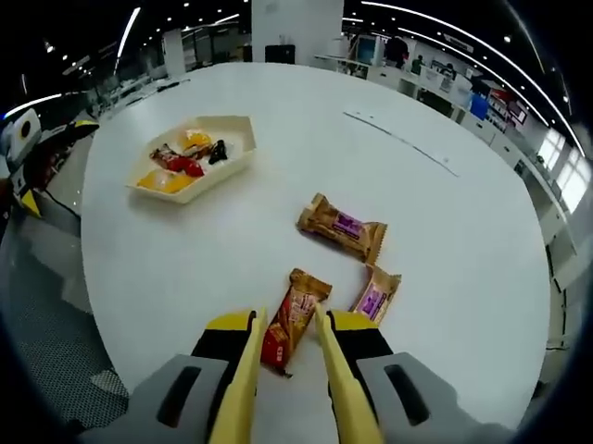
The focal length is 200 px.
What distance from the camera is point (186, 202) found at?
21.0 cm

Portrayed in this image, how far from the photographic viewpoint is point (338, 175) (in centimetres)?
25.2

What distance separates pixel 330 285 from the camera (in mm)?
155

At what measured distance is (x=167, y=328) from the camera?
131 mm

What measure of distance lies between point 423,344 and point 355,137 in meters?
0.338

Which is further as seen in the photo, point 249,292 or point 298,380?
point 249,292

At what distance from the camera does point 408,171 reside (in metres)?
0.271

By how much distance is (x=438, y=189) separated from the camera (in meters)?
0.252

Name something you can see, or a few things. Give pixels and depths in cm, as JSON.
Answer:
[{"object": "white table", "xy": [232, 231], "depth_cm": 19.4}, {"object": "pale hexagonal tray", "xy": [213, 174], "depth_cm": 21.0}, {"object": "purple label", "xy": [375, 298], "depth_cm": 13.9}]

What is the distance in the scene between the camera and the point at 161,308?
0.465 ft

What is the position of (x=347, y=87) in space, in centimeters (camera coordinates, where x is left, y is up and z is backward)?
(-20.9, 53.0, -58.6)

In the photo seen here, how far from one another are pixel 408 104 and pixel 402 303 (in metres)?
0.775

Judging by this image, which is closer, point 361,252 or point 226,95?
point 361,252

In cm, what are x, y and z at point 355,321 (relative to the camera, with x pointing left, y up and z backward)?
(-3.1, -4.7, -8.6)

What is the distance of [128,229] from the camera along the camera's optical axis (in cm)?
19.0

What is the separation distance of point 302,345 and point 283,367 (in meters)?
0.024

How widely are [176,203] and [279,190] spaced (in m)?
0.133

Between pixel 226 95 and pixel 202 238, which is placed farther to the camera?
pixel 226 95
